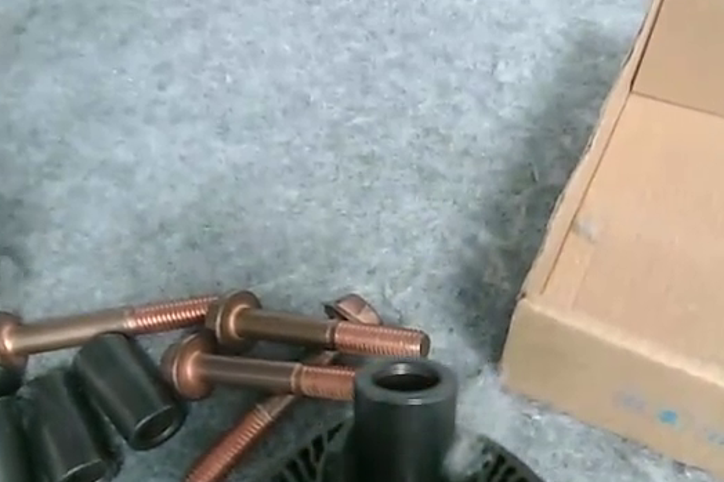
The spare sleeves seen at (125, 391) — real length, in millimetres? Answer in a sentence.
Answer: At full length, the spare sleeves seen at (125, 391) measures close to 39 mm.
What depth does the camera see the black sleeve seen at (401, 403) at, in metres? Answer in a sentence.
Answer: The black sleeve seen at (401, 403) has a depth from the camera of 0.110 m.
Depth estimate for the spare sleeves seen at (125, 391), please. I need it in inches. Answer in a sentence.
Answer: Looking through the camera, the spare sleeves seen at (125, 391) is about 7.2 in away.
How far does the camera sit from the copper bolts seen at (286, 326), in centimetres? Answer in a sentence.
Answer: From the viewpoint of this photo, the copper bolts seen at (286, 326) is 19.0 cm away.
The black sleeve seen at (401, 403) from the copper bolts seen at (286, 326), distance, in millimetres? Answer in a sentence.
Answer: A straight line from the black sleeve seen at (401, 403) to the copper bolts seen at (286, 326) would be 90 mm long.
